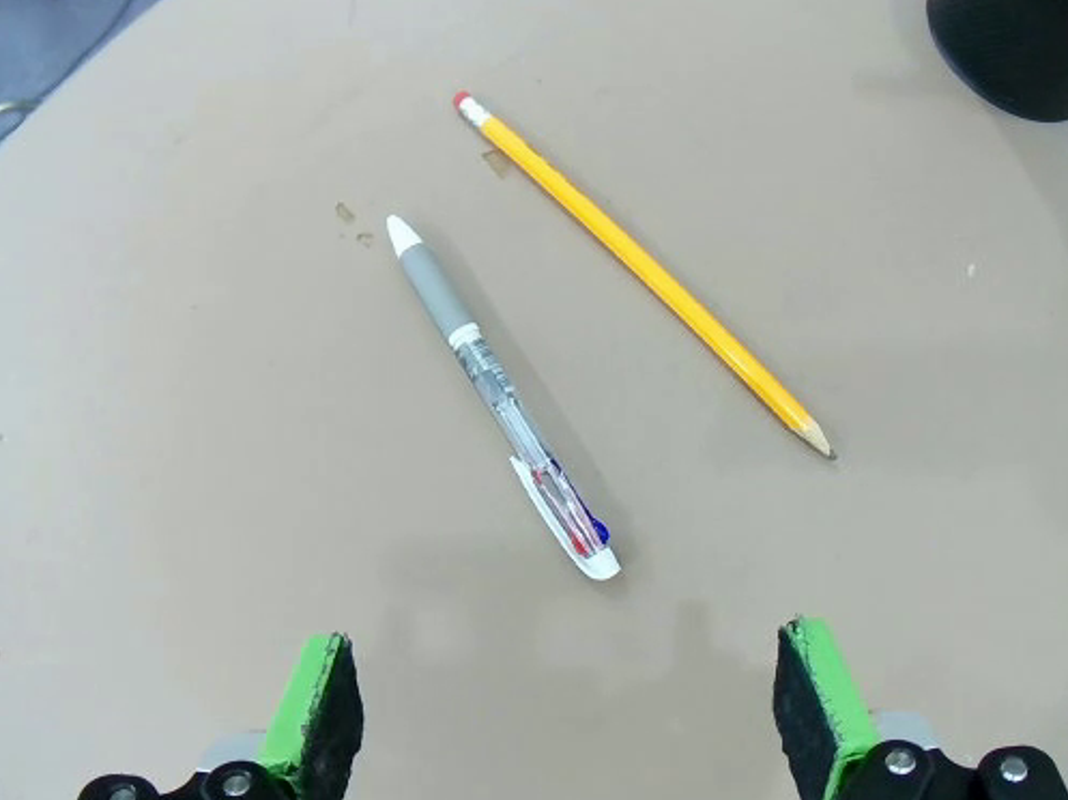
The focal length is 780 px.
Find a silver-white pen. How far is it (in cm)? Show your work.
Location: (495, 388)
Opposite edges: (387, 226), (609, 579)
Apparent span = sqrt((609 - 387)^2 + (579 - 226)^2) = 417 px
Physical span ≈ 14.1 cm
Depth = focal length * physical span / apparent span = 780 * 14.1 / 417 = 26.4 cm
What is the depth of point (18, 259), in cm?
29.4
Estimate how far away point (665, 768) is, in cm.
23.1
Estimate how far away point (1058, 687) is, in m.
0.21
